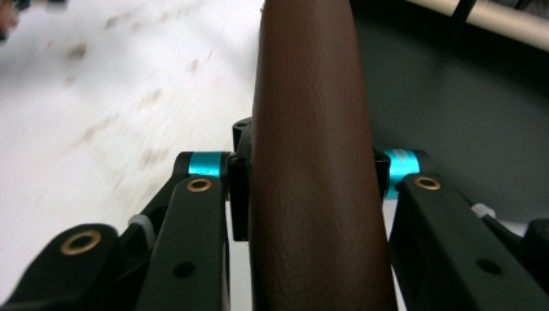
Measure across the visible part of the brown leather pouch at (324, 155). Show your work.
True size ≈ 3.4 cm
Edge pixels: (252, 160), (372, 152)
Apparent size = sqrt((372 - 252)^2 + (160 - 152)^2) = 120 px
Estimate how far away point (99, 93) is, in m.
0.277
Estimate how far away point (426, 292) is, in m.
0.063
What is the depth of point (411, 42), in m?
0.271
